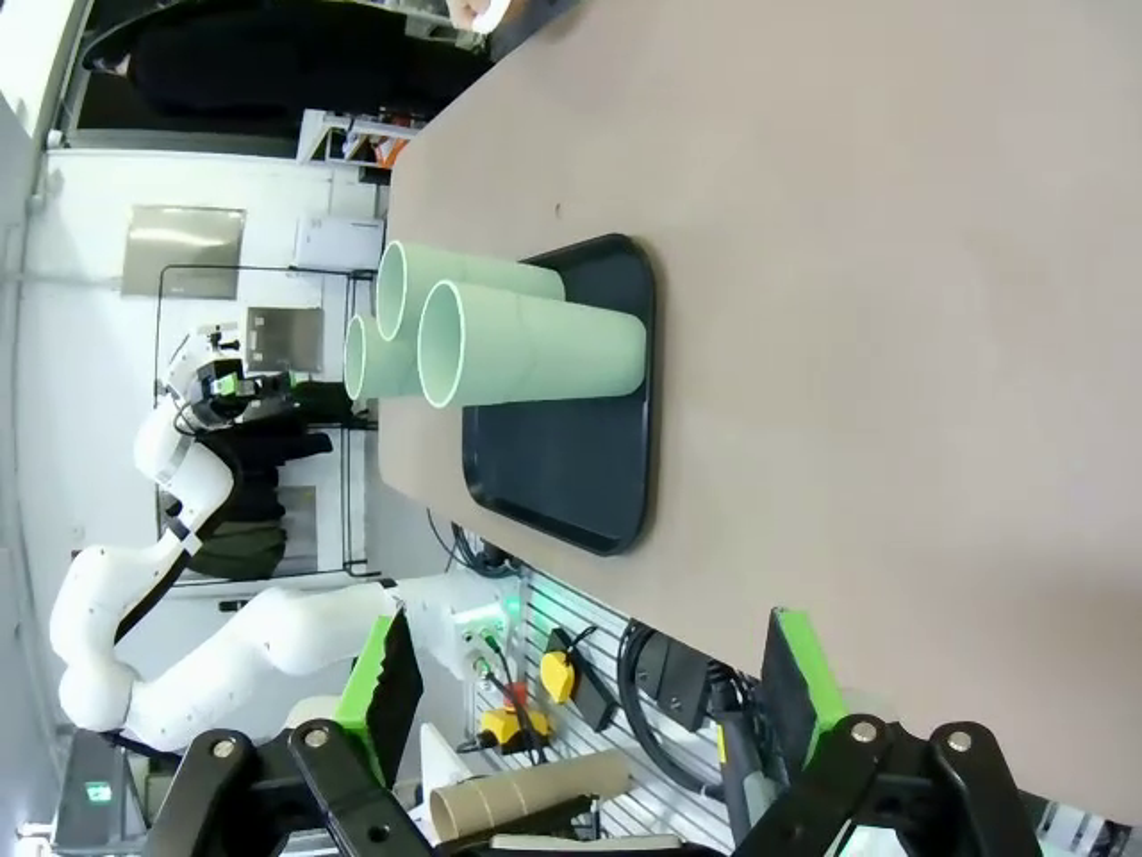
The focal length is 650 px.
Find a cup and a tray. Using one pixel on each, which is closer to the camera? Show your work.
Cup: pixel (493, 347), depth ≈ 40.7 cm
Tray: pixel (561, 468), depth ≈ 60.3 cm
Depths: 40.7 < 60.3
Closer: cup
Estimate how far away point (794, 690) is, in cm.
11.5
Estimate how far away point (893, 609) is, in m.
0.320
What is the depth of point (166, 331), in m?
3.424
